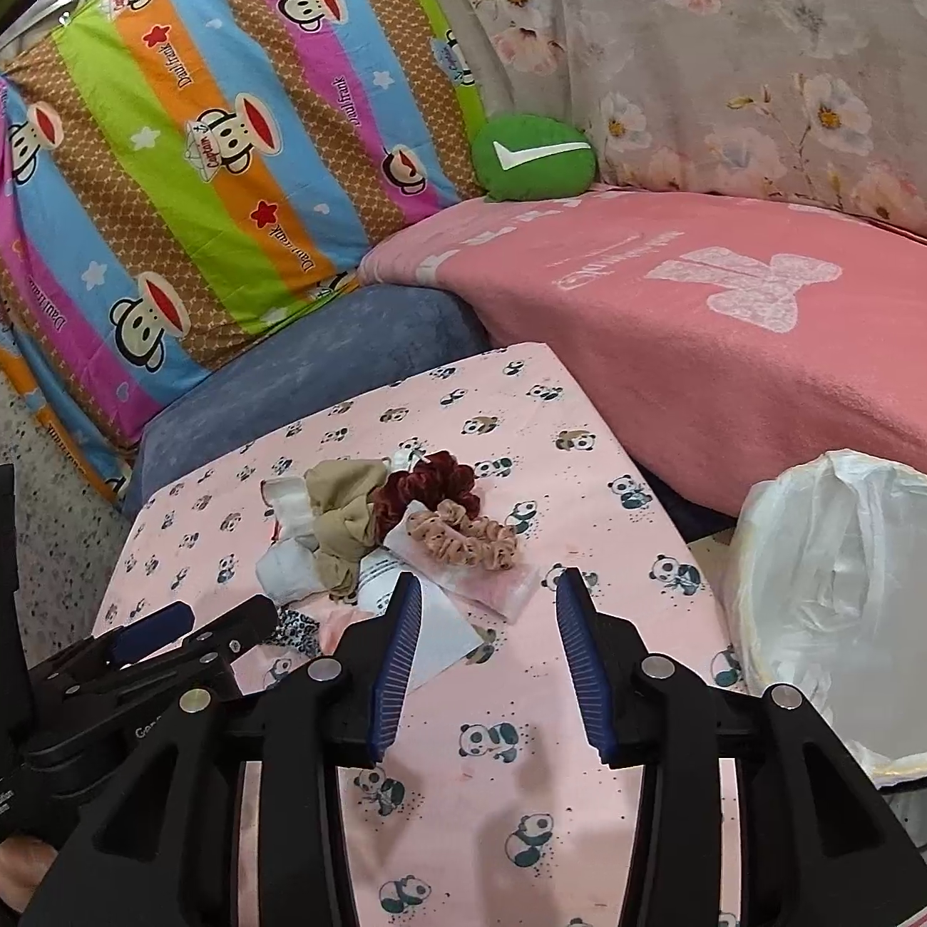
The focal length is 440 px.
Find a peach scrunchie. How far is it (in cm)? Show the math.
Pixel: (455, 539)
Edge pixels: (410, 514), (513, 562)
Apparent size = √((513 - 410)² + (562 - 514)²) = 114 px
True size ≈ 7.2 cm
Distance = focal length × true size / apparent size = 440 × 7.2 / 114 = 27.8 cm
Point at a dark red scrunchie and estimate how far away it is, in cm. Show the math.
Pixel: (439, 478)
Edge pixels: (374, 506), (474, 480)
Apparent size = √((474 - 374)² + (506 - 480)²) = 103 px
True size ≈ 7.8 cm
Distance = focal length × true size / apparent size = 440 × 7.8 / 103 = 33.3 cm
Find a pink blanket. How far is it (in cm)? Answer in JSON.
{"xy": [740, 339], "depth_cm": 36.7}
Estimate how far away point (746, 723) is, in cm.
6.6
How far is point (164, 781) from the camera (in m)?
0.05
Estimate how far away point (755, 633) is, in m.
0.20
